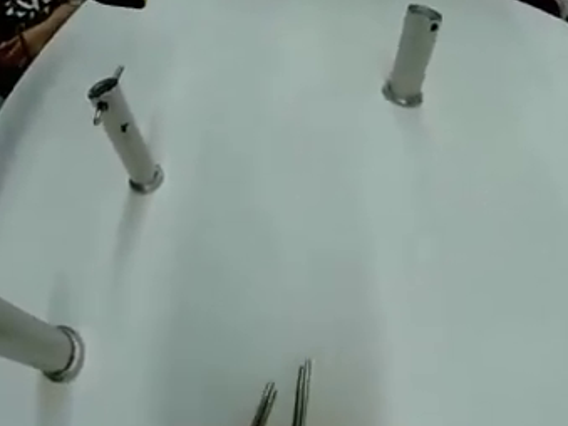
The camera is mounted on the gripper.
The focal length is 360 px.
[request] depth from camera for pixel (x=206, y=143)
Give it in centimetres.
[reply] 19.0
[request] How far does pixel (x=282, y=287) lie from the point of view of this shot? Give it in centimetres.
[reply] 14.2
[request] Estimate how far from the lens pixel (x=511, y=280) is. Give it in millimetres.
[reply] 144
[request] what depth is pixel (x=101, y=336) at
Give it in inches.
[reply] 5.1
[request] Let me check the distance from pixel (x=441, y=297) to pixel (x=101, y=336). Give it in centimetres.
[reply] 14.7
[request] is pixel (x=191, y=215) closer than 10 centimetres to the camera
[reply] no
